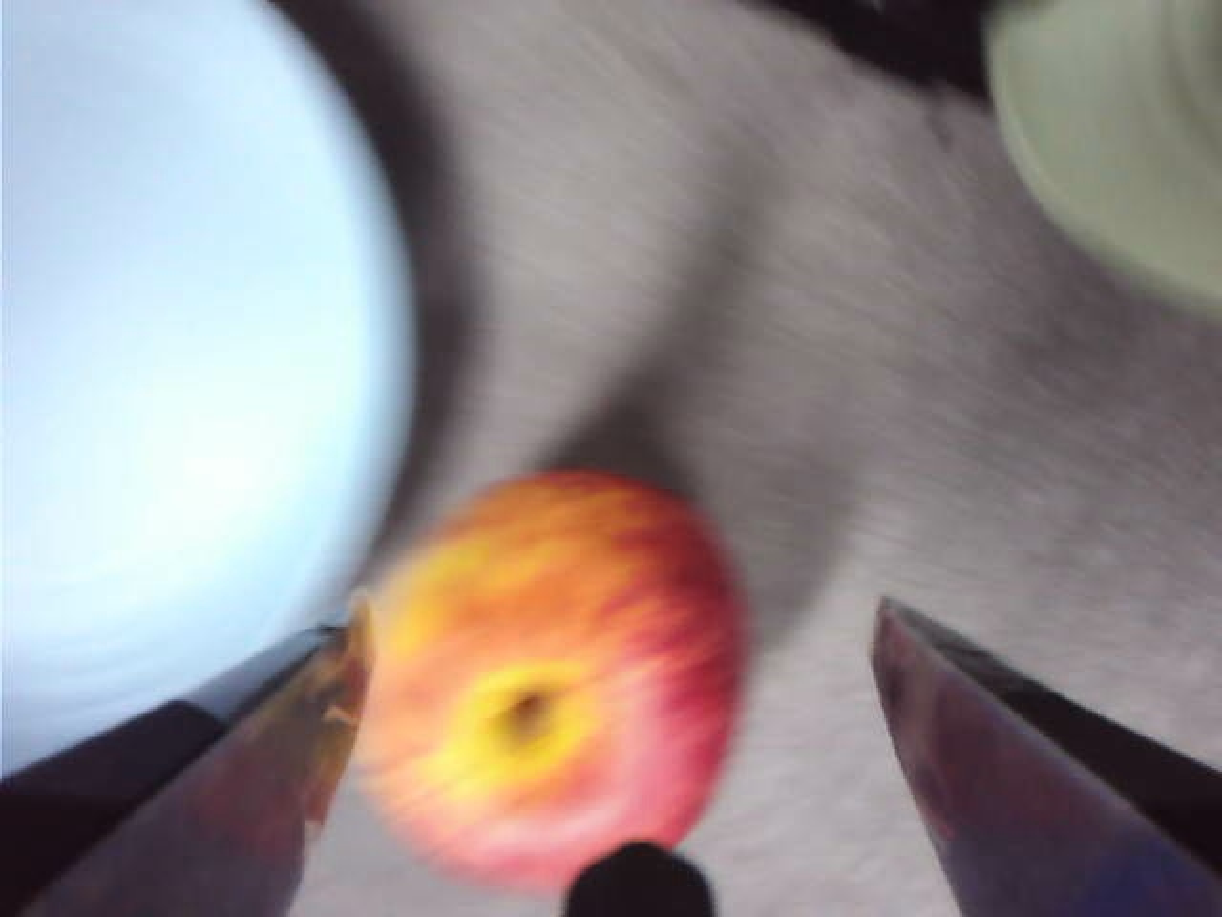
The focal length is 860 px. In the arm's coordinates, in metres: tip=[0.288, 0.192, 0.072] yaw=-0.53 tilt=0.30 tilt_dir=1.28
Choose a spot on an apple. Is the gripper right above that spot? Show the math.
Apple: at (554, 688)
Going straight down, the gripper lands at: (627, 613)
Offset right in the image ≈ -0.012 m
Offset up in the image ≈ -0.014 m
Image right, in the arm's axes = (cos(yaw), sin(yaw)) = (cos(-0.53), sin(-0.53)) = (0.863, -0.506)
Image up, in the arm's axes = (-sin(yaw), cos(yaw)) = (0.506, 0.863)
Move = offset right × image right + offset up × image up = -0.012 × (0.863, -0.506) + (-0.014) × (0.506, 0.863) = (-0.017, -0.006) m
New position = tip + move = (0.288, 0.192) + (-0.017, -0.006) = (0.271, 0.186) m
Length of the move = √((-0.017)² + (-0.006)²) = 0.018 m
Lined up (within 0.02 m)? 0.018 < 0.02, so yes
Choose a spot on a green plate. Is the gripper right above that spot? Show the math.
Green plate: at (1104, 85)
Going straight down, the gripper lands at: (627, 613)
Offset right in the image ≈ 0.078 m
Offset up in the image ≈ 0.089 m
Image right, in the arm's axes = (cos(yaw), sin(yaw)) = (cos(-0.53), sin(-0.53)) = (0.863, -0.506)
Image up, in the arm's axes = (-sin(yaw), cos(yaw)) = (0.506, 0.863)
Move = offset right × image right + offset up × image up = 0.078 × (0.863, -0.506) + 0.089 × (0.506, 0.863) = (0.112, 0.037) m
New position = tip + move = (0.288, 0.192) + (0.112, 0.037) = (0.400, 0.229) m
Length of the move = √(0.112² + 0.037²) = 0.118 m
Lined up (within 0.02 m)? 0.118 ≥ 0.02, so no
